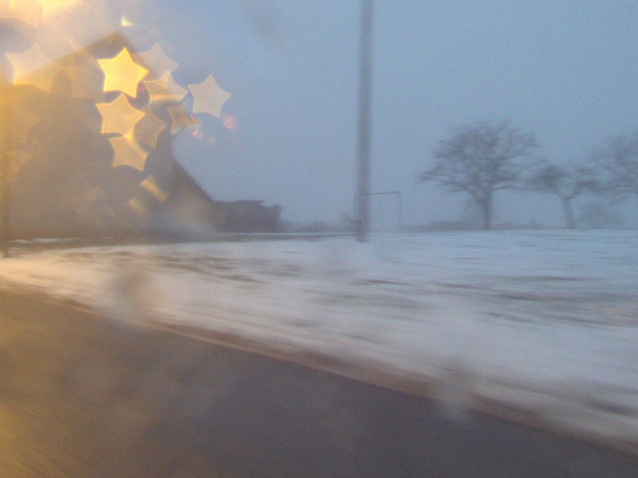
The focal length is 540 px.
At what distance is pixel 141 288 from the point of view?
10.4 m

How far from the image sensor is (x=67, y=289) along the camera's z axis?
36.2 ft

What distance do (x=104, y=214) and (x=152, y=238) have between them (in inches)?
144

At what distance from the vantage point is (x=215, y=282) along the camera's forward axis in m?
10.1

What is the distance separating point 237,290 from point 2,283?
664 cm

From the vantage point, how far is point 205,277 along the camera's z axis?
34.6ft

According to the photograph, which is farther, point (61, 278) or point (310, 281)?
point (61, 278)

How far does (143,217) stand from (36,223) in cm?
543

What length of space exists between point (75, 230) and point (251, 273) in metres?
21.6

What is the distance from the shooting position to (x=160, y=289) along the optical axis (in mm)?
10181

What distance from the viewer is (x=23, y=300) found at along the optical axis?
34.3 feet

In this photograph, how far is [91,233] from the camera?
2960 cm

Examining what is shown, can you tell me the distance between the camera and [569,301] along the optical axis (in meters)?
6.73

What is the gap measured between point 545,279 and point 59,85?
89.4 ft

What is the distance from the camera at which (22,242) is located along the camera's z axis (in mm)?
27292

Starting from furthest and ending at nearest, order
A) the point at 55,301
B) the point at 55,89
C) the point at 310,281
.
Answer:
the point at 55,89
the point at 55,301
the point at 310,281

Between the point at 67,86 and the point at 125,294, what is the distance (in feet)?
74.1

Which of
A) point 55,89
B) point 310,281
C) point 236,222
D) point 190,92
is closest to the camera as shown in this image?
point 190,92

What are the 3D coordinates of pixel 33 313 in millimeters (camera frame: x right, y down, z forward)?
(-4845, 1209, 9888)

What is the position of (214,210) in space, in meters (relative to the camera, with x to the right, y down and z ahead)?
(-7.15, -1.93, 38.69)

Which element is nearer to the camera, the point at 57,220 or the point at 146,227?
the point at 57,220

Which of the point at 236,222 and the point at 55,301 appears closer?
the point at 55,301

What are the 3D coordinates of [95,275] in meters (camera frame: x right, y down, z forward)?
(-4.78, 0.73, 12.27)
